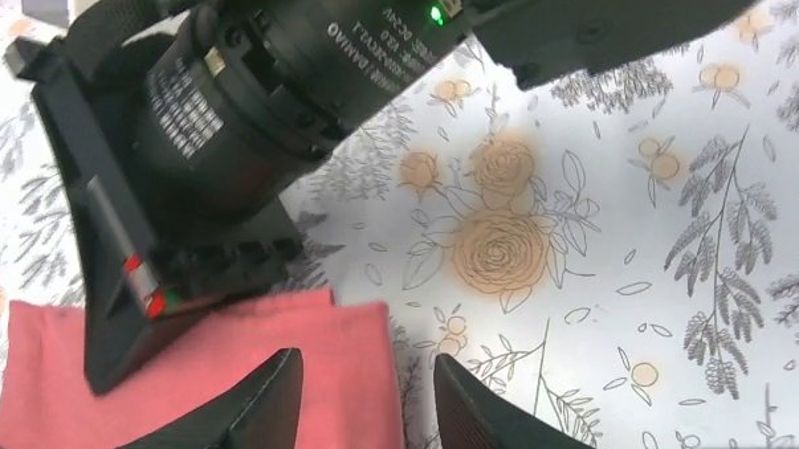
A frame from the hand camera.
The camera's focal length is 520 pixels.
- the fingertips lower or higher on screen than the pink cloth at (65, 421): higher
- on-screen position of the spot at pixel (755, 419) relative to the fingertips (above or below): below
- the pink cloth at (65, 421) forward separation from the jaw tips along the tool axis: 3.1cm
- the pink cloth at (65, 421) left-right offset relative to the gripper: 14.5cm left
